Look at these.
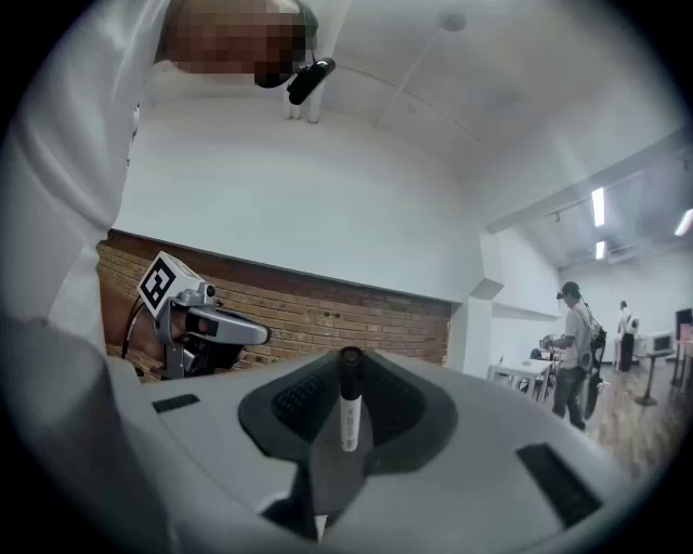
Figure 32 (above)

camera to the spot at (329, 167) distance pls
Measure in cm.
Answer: 113.0
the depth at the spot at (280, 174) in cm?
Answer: 101.1
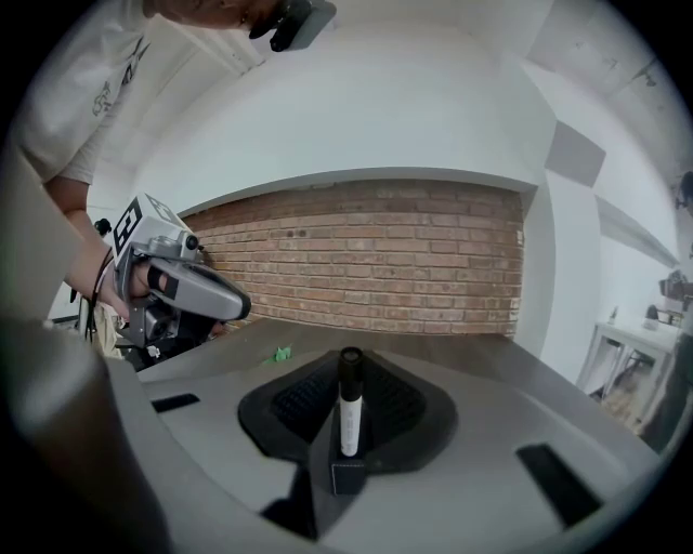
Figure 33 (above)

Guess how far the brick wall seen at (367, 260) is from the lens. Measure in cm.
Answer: 70.9
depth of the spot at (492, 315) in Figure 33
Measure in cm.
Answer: 59.0
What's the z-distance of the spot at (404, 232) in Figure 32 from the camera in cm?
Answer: 120.0
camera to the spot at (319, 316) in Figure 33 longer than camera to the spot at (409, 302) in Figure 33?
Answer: yes
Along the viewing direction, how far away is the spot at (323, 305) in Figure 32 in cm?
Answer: 107.3
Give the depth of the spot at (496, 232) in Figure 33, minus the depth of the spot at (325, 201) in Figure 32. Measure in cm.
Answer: -49.1
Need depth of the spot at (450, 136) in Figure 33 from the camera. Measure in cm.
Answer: 46.6
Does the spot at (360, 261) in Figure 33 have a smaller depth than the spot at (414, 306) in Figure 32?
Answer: yes
